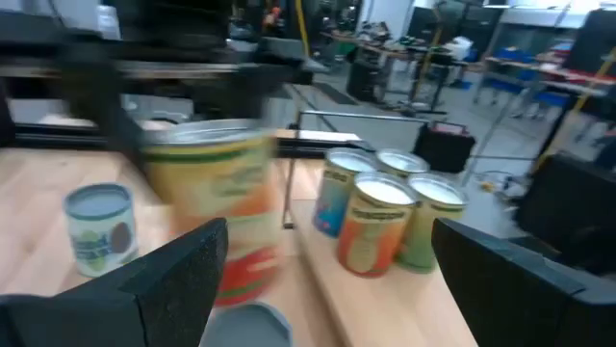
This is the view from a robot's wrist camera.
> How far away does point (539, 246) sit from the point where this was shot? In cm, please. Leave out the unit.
202.3
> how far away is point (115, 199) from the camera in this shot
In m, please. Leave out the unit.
0.337
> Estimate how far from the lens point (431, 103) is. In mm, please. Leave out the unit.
4501
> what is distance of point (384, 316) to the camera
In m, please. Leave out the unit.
0.305
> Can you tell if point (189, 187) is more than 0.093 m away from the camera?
Yes
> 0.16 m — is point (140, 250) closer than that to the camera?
No
